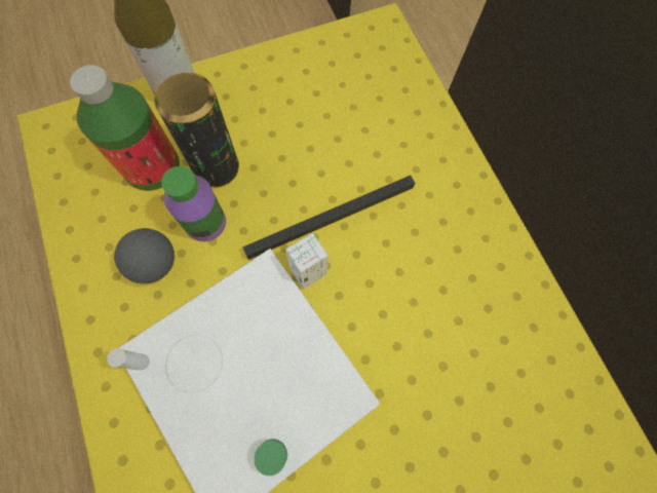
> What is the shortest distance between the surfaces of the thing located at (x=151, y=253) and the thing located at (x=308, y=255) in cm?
11.7
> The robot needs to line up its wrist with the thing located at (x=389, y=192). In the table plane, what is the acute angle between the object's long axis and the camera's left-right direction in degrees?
25
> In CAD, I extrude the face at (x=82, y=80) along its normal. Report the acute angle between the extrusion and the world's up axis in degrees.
0
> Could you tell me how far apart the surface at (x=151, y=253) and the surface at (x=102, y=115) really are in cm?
13.0
